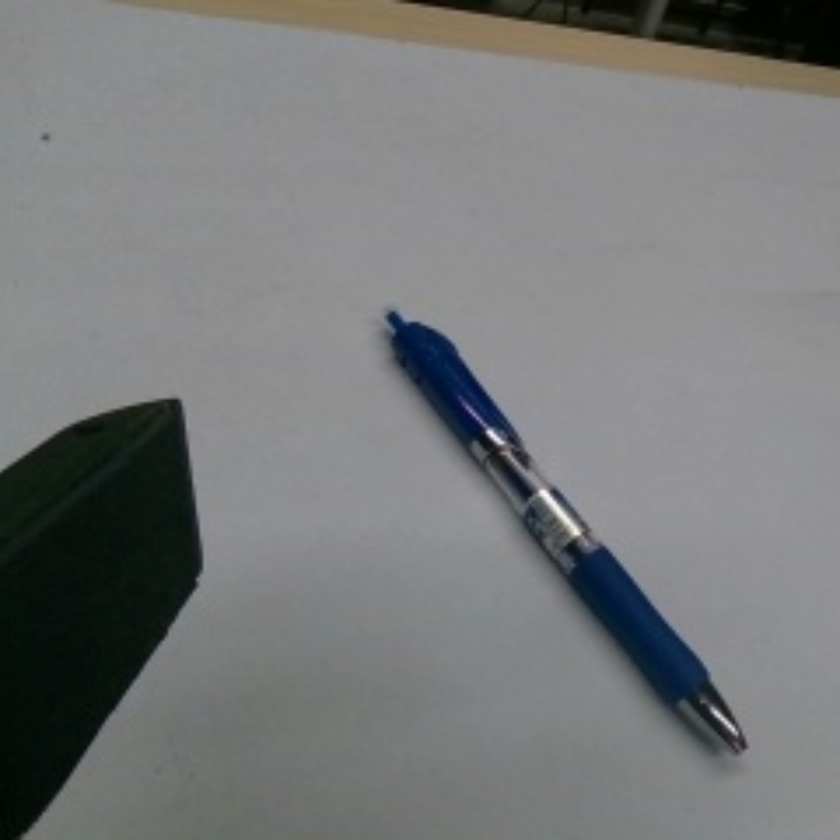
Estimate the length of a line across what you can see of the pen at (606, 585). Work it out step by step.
Real size: about 14.8 cm
Edges: (392, 311), (735, 750)
Size in pixels = sqrt((735 - 392)^2 + (750 - 311)^2) = 557 px
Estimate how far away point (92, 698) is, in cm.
7.1
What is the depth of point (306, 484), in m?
0.19
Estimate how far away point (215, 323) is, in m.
0.22
